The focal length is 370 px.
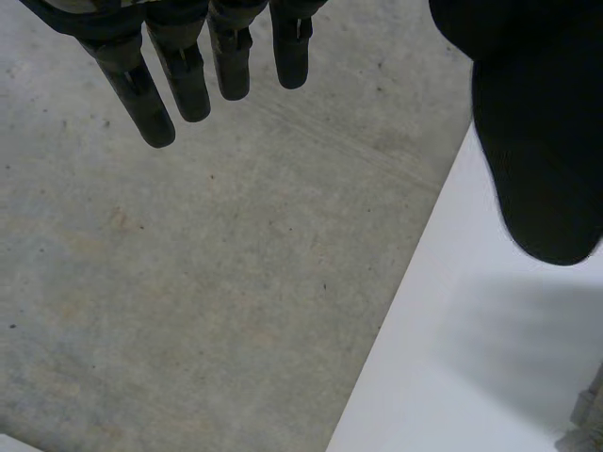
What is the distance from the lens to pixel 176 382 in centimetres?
51.5

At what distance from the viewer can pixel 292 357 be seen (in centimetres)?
52.9

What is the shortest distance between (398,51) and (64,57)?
499 mm

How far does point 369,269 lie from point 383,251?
34 millimetres

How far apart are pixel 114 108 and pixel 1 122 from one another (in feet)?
0.52

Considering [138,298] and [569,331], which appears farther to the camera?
[138,298]

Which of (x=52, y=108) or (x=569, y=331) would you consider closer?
(x=569, y=331)

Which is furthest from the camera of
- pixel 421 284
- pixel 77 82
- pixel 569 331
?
pixel 77 82

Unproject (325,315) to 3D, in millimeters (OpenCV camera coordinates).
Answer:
(33, 126, 537)

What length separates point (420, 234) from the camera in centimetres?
55.5

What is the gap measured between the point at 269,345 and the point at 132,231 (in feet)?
0.84

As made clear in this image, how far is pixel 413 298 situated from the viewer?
0.47m

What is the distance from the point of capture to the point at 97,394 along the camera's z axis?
0.51 m

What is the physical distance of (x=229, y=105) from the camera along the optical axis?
0.55m

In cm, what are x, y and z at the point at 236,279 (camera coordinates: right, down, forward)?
(-9.4, 7.2, 53.2)

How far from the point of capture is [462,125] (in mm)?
573

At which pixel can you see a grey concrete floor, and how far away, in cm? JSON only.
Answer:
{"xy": [189, 282], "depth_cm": 52.6}

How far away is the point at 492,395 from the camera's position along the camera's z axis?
0.26 meters
